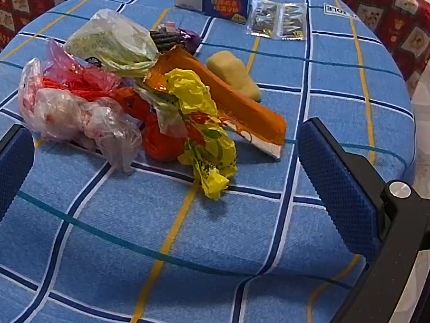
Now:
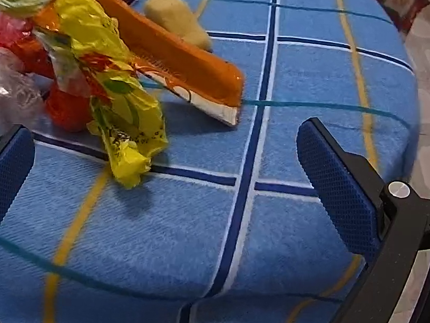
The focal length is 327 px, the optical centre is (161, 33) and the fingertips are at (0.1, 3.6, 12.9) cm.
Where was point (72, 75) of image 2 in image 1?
[171, 123]
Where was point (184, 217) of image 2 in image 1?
[248, 219]
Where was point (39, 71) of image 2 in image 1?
[131, 113]
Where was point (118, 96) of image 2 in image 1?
[212, 140]
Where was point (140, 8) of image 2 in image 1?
[204, 62]
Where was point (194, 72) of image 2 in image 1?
[252, 120]
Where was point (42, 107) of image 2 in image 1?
[140, 143]
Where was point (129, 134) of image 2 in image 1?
[214, 164]
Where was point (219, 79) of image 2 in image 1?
[270, 126]
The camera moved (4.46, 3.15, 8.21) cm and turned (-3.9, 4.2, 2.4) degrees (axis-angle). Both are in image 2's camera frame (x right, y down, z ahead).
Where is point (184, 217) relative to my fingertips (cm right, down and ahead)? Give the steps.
Match in image 1: (248, 219)
Lens distortion: too large to triangulate
Depth ≈ 14.9 cm
Right of the camera ≈ 1.2 cm
Down from the camera ≈ 9.5 cm
Offset = (right, down, depth) − fingertips = (1.2, 9.5, 14.9) − (0.1, 3.6, 12.9) = (1.1, 5.9, 2.0) cm
Between the fingers? no
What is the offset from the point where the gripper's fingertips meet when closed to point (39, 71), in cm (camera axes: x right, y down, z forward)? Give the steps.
Match in image 1: (131, 113)
Lens distortion: too large to triangulate
Depth ≈ 21.8 cm
Right of the camera ≈ -8.6 cm
Down from the camera ≈ 2.7 cm
Offset = (right, down, depth) − fingertips = (-8.6, 2.7, 21.8) − (0.1, 3.6, 12.9) = (-8.7, -0.9, 8.9) cm
Between the fingers? no
